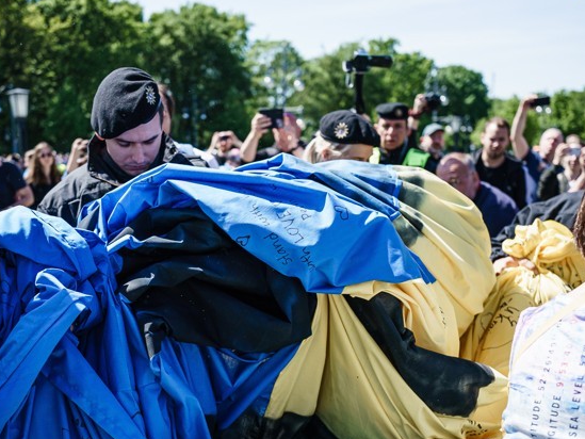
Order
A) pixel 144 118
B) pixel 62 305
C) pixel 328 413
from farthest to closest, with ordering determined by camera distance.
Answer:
1. pixel 144 118
2. pixel 328 413
3. pixel 62 305

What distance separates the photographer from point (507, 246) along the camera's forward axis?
2703mm

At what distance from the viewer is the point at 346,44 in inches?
2452

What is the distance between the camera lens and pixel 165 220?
1966 mm

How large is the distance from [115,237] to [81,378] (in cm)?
46

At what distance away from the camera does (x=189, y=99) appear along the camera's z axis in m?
43.7

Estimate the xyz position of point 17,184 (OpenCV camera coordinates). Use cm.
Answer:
(-257, -32, 649)

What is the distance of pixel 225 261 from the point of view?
6.26ft

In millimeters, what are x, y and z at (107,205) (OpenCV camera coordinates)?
(-551, -42, 2065)

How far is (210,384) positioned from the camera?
1.89 m

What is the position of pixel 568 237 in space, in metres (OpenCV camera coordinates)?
(1.03, 0.07, 2.68)

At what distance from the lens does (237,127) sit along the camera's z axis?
139 feet

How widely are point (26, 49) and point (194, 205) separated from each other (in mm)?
35644

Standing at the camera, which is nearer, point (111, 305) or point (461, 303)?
point (111, 305)

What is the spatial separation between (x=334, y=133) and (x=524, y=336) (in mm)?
2733

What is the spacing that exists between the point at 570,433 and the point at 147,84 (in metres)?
2.18

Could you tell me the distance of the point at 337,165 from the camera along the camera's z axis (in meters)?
2.26

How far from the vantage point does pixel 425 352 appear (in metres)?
1.95

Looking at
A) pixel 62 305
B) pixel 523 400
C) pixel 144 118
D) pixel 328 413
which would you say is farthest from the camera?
pixel 144 118

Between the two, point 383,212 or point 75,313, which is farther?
point 383,212

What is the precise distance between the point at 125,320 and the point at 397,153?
14.8ft

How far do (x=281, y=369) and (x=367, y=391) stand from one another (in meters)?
0.24

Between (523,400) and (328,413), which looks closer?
(523,400)
